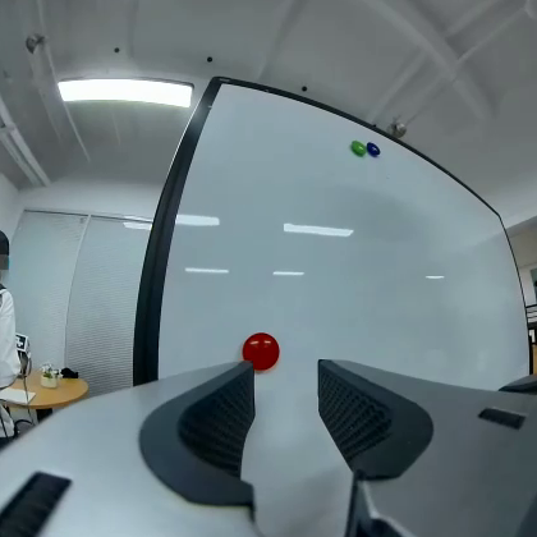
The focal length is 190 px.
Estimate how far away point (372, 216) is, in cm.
25.2
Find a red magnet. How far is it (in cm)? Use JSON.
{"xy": [260, 350], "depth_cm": 14.7}
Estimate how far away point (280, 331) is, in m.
0.16
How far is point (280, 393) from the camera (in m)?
0.15
